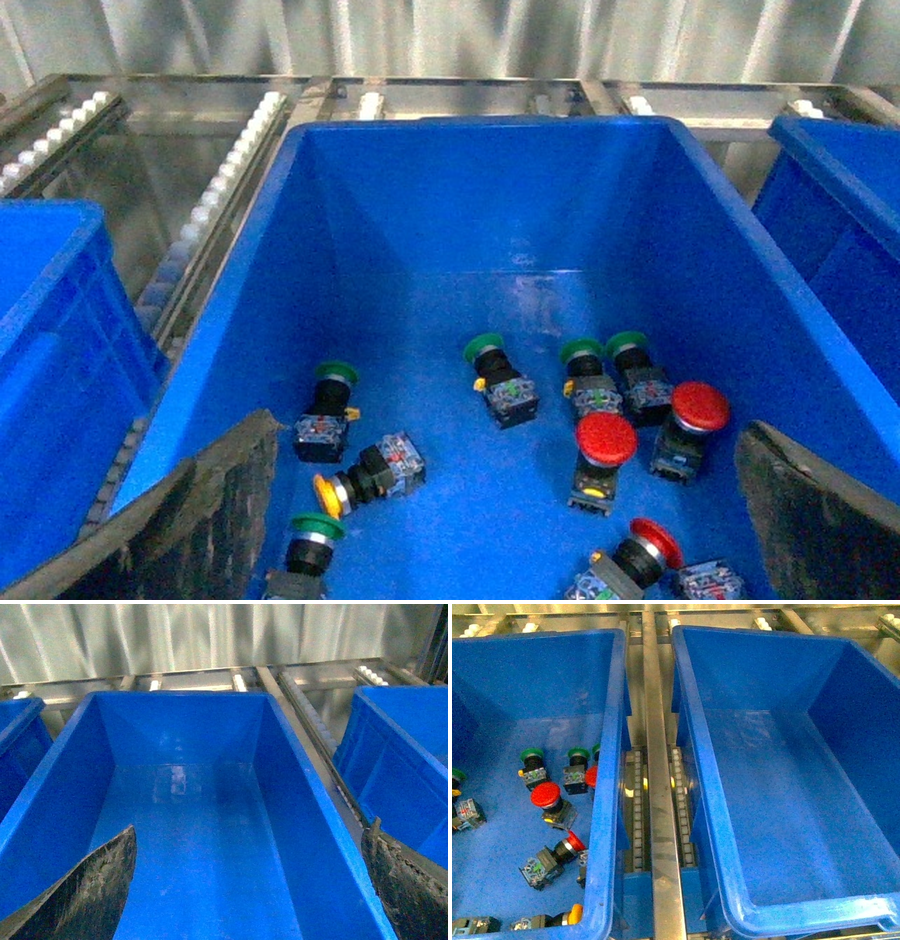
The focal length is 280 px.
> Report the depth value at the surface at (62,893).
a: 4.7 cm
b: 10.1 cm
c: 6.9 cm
c: 6.9 cm
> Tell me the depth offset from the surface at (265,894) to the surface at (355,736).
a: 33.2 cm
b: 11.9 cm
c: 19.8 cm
b: 11.9 cm
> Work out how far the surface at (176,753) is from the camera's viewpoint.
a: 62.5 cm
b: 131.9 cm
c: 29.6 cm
a: 62.5 cm
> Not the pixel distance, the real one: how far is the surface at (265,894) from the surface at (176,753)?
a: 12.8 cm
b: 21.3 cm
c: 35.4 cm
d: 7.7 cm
c: 35.4 cm
